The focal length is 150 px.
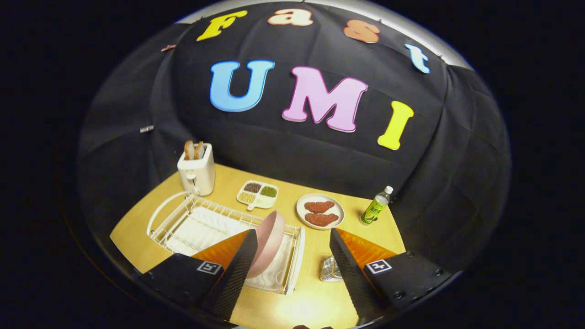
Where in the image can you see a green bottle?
[375, 206]

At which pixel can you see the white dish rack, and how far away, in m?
(183, 215), 0.407 m

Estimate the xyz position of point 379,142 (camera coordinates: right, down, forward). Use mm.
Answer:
(431, -168, 685)

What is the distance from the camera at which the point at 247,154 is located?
745 mm

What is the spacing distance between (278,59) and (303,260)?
0.900m

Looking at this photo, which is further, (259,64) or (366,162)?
(366,162)

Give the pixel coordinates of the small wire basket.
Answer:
(330, 269)

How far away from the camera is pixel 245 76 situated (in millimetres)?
533

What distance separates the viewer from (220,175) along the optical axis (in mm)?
698

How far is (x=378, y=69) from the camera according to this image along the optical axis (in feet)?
1.579

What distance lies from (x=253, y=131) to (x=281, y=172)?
281 millimetres

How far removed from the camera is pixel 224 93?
572 millimetres

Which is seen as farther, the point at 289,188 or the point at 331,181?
the point at 331,181

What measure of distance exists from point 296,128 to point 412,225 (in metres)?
1.002

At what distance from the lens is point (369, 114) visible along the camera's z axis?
616 mm

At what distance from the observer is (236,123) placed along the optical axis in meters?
0.662

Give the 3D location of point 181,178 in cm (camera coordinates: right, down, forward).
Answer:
(-44.1, 3.5, 44.6)

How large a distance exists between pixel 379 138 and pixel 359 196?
0.417m

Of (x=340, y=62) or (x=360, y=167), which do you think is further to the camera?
(x=360, y=167)

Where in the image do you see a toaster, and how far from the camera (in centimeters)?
(196, 170), 45.5 centimeters

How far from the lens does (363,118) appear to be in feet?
2.067
